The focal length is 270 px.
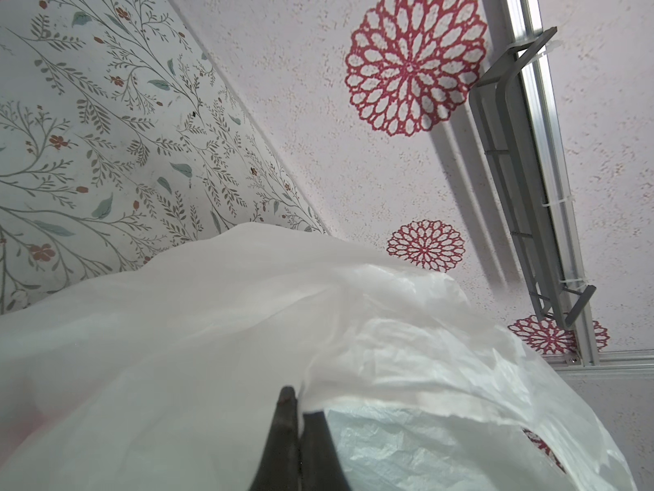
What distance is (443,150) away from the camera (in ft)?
1.735

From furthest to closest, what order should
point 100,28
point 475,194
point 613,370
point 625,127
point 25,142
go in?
point 613,370, point 475,194, point 625,127, point 100,28, point 25,142

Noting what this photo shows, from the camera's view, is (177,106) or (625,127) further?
(625,127)

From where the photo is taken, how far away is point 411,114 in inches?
19.70

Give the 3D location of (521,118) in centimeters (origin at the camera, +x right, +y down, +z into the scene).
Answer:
(28.5, -17.5, 43.4)

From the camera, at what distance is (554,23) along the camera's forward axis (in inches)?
15.22

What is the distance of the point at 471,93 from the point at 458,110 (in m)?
0.107

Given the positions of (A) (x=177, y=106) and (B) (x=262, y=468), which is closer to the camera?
(B) (x=262, y=468)

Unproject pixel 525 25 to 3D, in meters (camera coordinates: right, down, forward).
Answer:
(0.253, -0.264, 0.376)

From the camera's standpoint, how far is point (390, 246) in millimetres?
697

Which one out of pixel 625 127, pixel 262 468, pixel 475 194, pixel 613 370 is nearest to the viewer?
pixel 262 468

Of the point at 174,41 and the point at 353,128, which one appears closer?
the point at 174,41

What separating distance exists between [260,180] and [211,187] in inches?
4.53

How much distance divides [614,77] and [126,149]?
641mm

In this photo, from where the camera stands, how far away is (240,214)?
42.4cm

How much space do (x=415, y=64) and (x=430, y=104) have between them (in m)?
0.066

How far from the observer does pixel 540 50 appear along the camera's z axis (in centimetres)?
35.7

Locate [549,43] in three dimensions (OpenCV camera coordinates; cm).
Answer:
(28.5, -24.4, 38.4)

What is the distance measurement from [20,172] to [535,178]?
0.668m

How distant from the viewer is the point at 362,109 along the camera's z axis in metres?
0.509

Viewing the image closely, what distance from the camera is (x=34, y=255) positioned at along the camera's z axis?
0.208 meters

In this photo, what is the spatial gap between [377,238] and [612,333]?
1.867ft

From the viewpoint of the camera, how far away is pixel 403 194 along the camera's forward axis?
603 mm
